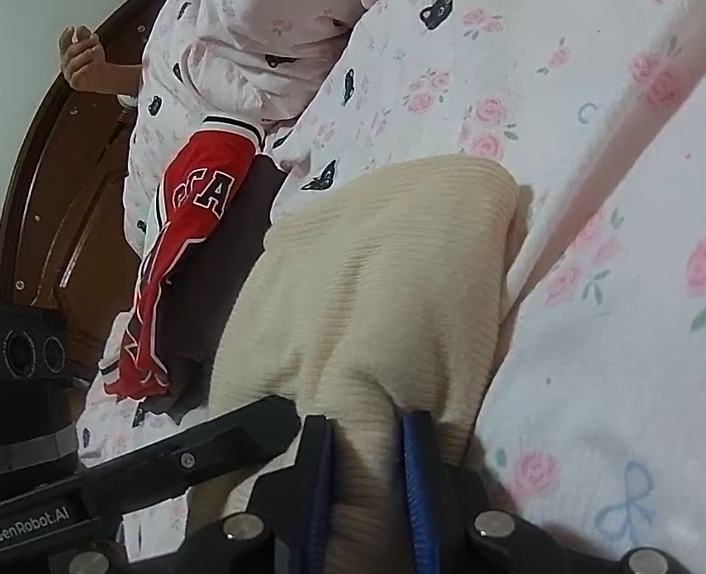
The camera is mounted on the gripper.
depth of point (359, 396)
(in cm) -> Point (359, 396) has a depth from the camera of 12.1 cm.
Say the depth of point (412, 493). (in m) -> From the lens, point (412, 493) is about 0.092 m away.
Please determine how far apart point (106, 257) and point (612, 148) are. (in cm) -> A straight line from point (106, 257) to point (612, 148) would be 143.8 cm long.
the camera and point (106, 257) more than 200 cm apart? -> no
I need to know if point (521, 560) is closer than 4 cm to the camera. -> no
